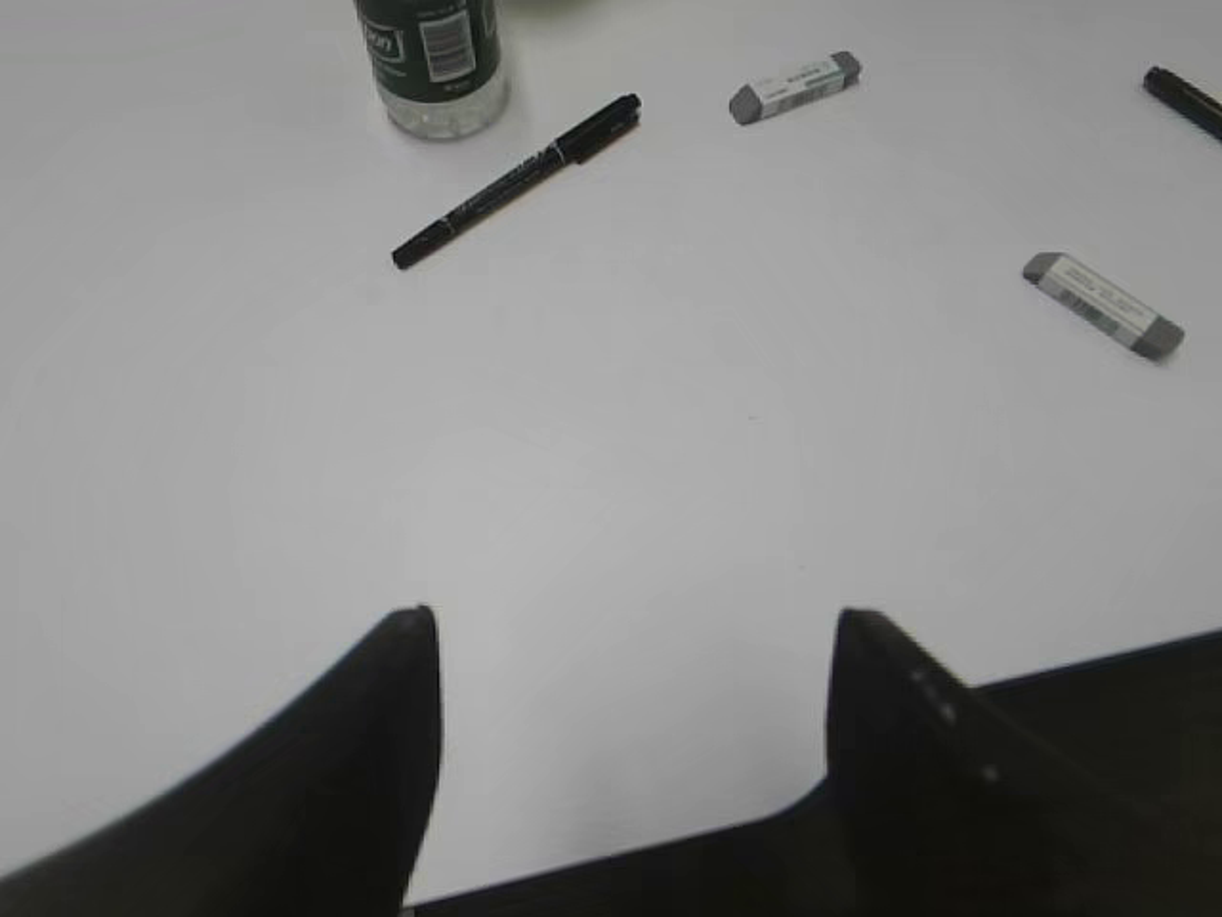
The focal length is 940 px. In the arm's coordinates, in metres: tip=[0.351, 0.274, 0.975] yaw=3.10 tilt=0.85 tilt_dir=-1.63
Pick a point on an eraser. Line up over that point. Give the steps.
Eraser: pixel (1114, 310)
Going straight down, the gripper lands at: (613, 820)
Error right in the image ≈ 0.205 m
Error up in the image ≈ 0.195 m
Image right, in the arm's axes = (cos(yaw), sin(yaw)) = (cos(3.10), sin(3.10)) = (-0.999, 0.042)
Image up, in the arm's axes = (-sin(yaw), cos(yaw)) = (-0.042, -0.999)
Move = error right · image right + error up · image up = 0.205 · (-0.999, 0.042) + 0.195 · (-0.042, -0.999) = (-0.213, -0.186) m
Target = tip + move = (0.351, 0.274) + (-0.213, -0.186) = (0.138, 0.088) m
Distance to move = √((-0.213)² + (-0.186)²) = 0.283 m
Already lined up (within 0.02 m)? 0.283 ≥ 0.02, so no
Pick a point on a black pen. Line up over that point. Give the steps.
Black pen: pixel (617, 119)
Going straight down, the gripper lands at: (613, 820)
Error right in the image ≈ 0.000 m
Error up in the image ≈ 0.303 m
Image right, in the arm's axes = (cos(yaw), sin(yaw)) = (cos(3.10), sin(3.10)) = (-0.999, 0.042)
Image up, in the arm's axes = (-sin(yaw), cos(yaw)) = (-0.042, -0.999)
Move = error right · image right + error up · image up = 0.000 · (-0.999, 0.042) + 0.303 · (-0.042, -0.999) = (-0.013, -0.303) m
Target = tip + move = (0.351, 0.274) + (-0.013, -0.303) = (0.338, -0.029) m
Distance to move = √((-0.013)² + (-0.303)²) = 0.303 m
Already lined up (within 0.02 m)? 0.303 ≥ 0.02, so no
